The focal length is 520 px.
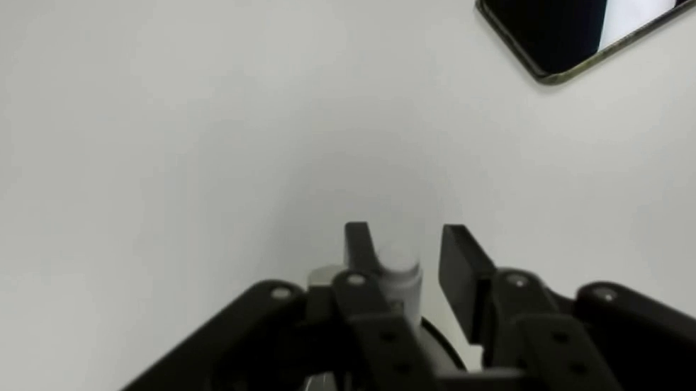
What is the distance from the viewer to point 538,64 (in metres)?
0.293

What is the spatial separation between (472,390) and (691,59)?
0.271 meters

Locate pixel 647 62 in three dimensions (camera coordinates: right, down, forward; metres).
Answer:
(0.160, -0.071, 0.291)

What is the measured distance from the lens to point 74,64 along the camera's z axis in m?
0.352

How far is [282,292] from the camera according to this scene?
0.393 ft

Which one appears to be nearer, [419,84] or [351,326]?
[351,326]

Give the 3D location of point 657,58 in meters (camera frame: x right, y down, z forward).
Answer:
(0.165, -0.074, 0.290)

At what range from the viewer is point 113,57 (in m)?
0.348

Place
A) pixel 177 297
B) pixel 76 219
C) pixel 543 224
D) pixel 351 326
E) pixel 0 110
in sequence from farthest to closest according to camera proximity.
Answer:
pixel 0 110, pixel 76 219, pixel 177 297, pixel 543 224, pixel 351 326

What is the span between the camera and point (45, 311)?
1.007 feet

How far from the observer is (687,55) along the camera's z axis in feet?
0.946

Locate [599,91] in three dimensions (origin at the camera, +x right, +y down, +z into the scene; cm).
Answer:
(13.5, -5.6, 29.0)

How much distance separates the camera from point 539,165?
0.285 meters

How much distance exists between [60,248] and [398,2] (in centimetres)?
26.1

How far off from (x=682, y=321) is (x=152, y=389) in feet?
0.354

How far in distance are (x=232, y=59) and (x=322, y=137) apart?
0.084m

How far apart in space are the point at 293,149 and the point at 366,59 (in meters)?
0.071

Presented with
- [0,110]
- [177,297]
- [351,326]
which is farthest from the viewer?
[0,110]

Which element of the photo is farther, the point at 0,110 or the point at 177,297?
the point at 0,110

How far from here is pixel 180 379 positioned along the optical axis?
0.297ft

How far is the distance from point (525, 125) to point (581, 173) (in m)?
0.038

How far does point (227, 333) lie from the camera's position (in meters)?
0.104

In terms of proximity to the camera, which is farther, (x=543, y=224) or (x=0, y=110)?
(x=0, y=110)
